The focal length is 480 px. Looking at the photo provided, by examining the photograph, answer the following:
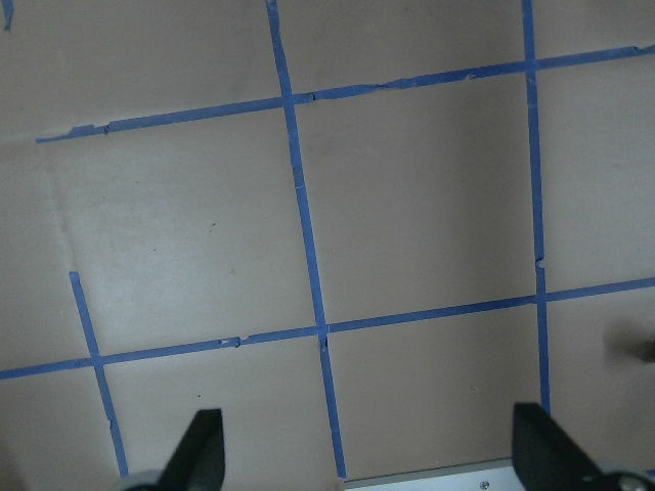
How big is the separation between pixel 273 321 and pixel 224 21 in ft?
1.00

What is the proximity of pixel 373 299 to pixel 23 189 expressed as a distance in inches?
14.81

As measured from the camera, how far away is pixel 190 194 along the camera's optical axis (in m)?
0.48

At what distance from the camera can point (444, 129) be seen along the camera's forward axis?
0.48m

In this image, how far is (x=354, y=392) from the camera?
0.54m

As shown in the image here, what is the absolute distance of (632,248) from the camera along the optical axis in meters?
0.51

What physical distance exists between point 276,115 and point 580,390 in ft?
1.49

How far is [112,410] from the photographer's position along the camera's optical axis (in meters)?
0.54

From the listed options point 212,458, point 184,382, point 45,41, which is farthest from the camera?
point 184,382

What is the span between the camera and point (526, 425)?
5.31 inches

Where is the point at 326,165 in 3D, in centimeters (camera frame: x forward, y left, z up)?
(48.1, 0.3, 8.1)

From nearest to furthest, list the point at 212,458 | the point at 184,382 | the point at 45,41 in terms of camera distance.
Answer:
the point at 212,458
the point at 45,41
the point at 184,382

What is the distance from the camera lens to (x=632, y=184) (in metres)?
0.49

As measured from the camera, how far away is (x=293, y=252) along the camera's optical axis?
0.50 m

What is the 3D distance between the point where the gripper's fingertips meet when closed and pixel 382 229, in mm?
347

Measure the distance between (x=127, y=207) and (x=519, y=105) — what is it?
407 millimetres

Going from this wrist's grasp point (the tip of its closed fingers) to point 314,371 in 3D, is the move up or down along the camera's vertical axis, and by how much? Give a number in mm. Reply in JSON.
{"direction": "down", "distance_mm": 83}

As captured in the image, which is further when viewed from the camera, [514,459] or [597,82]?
[597,82]

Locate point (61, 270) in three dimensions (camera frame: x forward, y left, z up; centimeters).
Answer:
(49.8, 28.1, -2.6)

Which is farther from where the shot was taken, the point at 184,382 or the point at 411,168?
the point at 184,382

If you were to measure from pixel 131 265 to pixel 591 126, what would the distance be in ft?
1.61

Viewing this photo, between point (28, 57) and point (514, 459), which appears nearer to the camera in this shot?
point (514, 459)

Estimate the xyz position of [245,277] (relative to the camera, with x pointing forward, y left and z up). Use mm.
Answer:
(505, 90, -34)

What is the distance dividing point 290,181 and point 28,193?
0.871 ft

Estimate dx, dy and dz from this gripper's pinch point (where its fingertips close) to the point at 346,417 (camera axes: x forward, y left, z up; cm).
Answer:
(38.3, -0.7, -13.9)

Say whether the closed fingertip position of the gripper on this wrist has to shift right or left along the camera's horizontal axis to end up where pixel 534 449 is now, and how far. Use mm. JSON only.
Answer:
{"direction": "right", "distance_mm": 44}

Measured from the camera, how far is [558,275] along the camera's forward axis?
0.51 m
